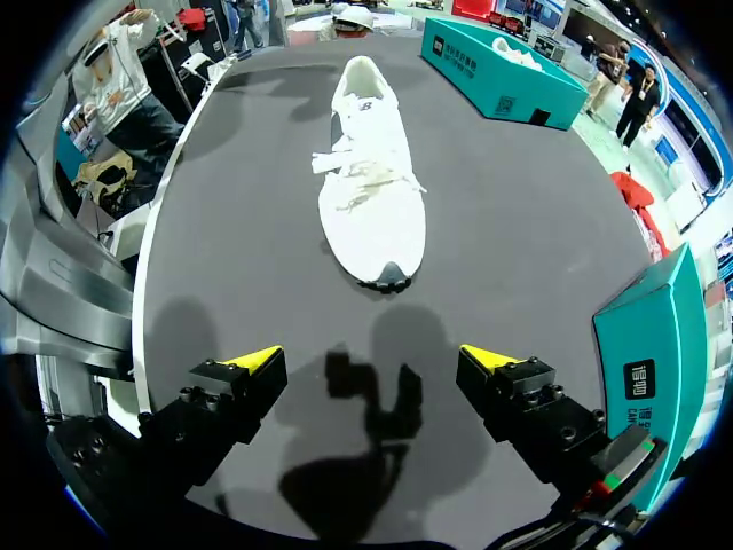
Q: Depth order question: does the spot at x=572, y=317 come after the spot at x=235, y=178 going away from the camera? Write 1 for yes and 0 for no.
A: 0
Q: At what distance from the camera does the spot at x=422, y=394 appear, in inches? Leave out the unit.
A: 8.1
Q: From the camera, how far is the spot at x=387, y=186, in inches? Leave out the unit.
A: 8.2
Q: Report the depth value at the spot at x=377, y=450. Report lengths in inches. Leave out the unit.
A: 7.2
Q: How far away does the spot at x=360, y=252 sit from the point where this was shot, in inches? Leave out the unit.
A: 8.2
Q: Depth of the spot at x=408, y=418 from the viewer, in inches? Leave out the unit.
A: 7.7
